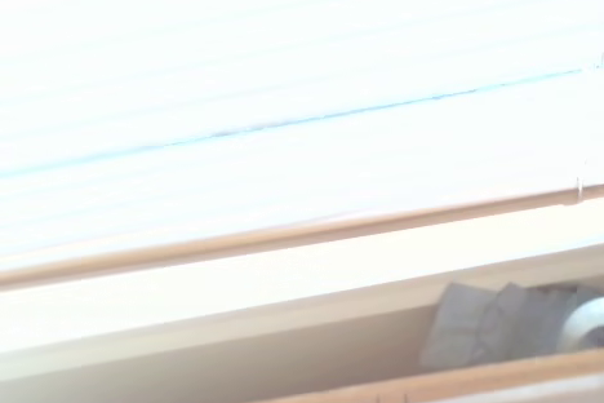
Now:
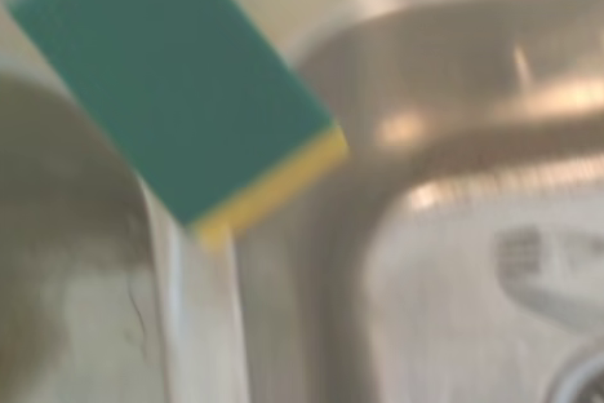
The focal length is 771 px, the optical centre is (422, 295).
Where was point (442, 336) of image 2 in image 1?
out of view
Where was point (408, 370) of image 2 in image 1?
out of view
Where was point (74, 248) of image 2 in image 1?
out of view
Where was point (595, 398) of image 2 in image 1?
out of view
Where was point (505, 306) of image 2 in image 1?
out of view
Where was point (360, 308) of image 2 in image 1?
out of view
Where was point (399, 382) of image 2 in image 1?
out of view
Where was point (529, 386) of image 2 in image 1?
out of view
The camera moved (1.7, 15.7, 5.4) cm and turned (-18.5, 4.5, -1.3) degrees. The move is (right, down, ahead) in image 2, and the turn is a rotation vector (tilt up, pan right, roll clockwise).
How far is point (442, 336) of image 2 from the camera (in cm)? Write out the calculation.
Match in image 1: out of view, so can't triangulate
Estimated depth ≈ 47.1 cm
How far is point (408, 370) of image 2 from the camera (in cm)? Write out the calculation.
Match in image 1: out of view, so can't triangulate
Estimated depth ≈ 47.0 cm
